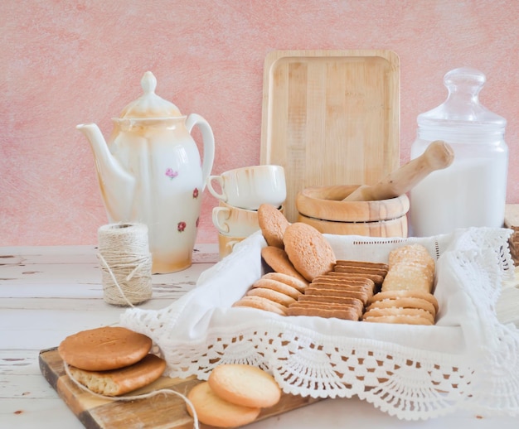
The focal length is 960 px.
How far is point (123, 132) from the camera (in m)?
1.27
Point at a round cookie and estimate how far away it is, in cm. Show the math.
Position in the image: (121, 377)
Endpoints: (76, 380), (165, 368)
Apparent span = √((165 - 76)² + (380 - 368)²) = 90 px
Physical span ≈ 8.6 cm
Distance from the camera = focal length · physical span / apparent span = 960 · 8.6 / 90 = 91.7 cm
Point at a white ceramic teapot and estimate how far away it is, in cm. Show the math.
Position in the image: (155, 174)
Endpoints: (145, 73), (175, 270)
Apparent span = √((175 - 145)² + (270 - 73)²) = 199 px
Physical span ≈ 26.4 cm
Distance from the camera = focal length · physical span / apparent span = 960 · 26.4 / 199 = 127.4 cm
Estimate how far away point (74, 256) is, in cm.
140.1
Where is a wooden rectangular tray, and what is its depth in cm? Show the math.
Position in the image: (330, 118)
Endpoints: (285, 214), (370, 50)
Apparent span = √((370 - 285)² + (214 - 50)²) = 185 px
Physical span ≈ 26.8 cm
Distance from the camera = focal length · physical span / apparent span = 960 · 26.8 / 185 = 139.1 cm
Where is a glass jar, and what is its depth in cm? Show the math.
Position in the image: (469, 164)
Endpoints: (453, 230), (471, 69)
Apparent span = √((471 - 453)² + (230 - 69)²) = 162 px
Physical span ≈ 21.6 cm
Distance from the camera = focal length · physical span / apparent span = 960 · 21.6 / 162 = 128.0 cm
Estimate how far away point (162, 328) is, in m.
0.93
